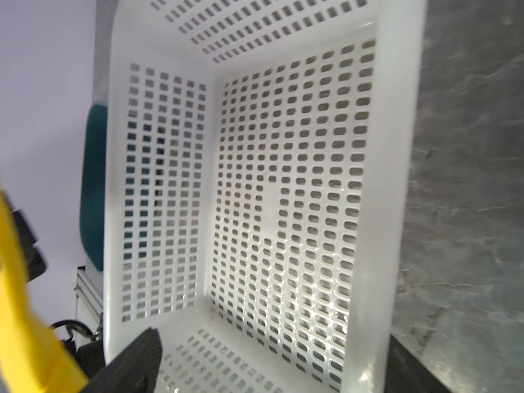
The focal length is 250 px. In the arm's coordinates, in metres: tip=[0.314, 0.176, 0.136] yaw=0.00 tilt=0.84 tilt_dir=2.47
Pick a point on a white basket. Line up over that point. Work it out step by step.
White basket: pixel (263, 83)
Where the gripper would land: (367, 274)
Error right in the picture ≈ -0.092 m
Error up in the picture ≈ 0.158 m
Picture right, in the arm's axes = (cos(yaw), sin(yaw)) = (cos(0.00), sin(0.00)) = (1.000, 0.000)
Picture up, in the arm's axes = (-sin(yaw), cos(yaw)) = (0.000, 1.000)
Move = error right × picture right + error up × picture up = -0.092 × (1.000, 0.000) + 0.158 × (0.000, 1.000) = (-0.092, 0.158) m
Target = tip + move = (0.314, 0.176) + (-0.092, 0.158) = (0.222, 0.334) m
Length of the move = √((-0.092)² + 0.158²) = 0.183 m
Lined up to begin with (within 0.02 m)? 0.183 ≥ 0.02, so no
